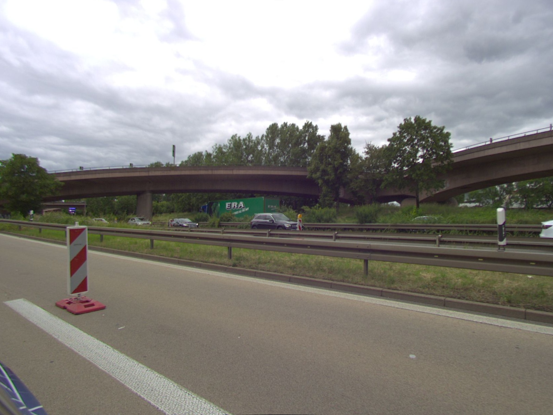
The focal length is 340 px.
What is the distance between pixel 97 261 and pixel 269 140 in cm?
6941

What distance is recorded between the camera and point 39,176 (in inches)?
1540

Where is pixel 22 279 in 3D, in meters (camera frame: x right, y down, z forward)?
(-5.91, 1.62, 8.11)

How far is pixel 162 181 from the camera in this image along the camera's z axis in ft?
174

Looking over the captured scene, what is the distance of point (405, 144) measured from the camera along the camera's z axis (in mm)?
38821

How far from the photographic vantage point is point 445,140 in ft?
125

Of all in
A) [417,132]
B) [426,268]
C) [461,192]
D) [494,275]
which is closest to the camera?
[494,275]

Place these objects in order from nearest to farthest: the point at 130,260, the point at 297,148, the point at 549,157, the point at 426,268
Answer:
1. the point at 426,268
2. the point at 130,260
3. the point at 549,157
4. the point at 297,148

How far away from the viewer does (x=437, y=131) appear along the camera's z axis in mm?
38126

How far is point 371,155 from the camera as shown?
151 ft

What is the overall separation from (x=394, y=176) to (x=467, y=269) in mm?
37941

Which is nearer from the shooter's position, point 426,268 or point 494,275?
point 494,275

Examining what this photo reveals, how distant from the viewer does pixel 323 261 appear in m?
8.74

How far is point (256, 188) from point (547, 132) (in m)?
37.8

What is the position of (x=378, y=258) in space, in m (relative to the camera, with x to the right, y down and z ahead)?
(1.90, 0.91, 6.37)

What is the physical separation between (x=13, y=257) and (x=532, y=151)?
4124cm

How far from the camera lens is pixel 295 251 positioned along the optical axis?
300 inches

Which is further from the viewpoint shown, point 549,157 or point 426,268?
point 549,157

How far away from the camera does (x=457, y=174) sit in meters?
45.9

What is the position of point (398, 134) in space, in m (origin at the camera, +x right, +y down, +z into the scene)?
(14.43, -8.43, 40.44)

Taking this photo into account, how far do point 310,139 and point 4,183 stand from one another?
51268 millimetres

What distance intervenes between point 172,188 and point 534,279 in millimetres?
52622

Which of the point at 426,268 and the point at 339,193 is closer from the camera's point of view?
the point at 426,268
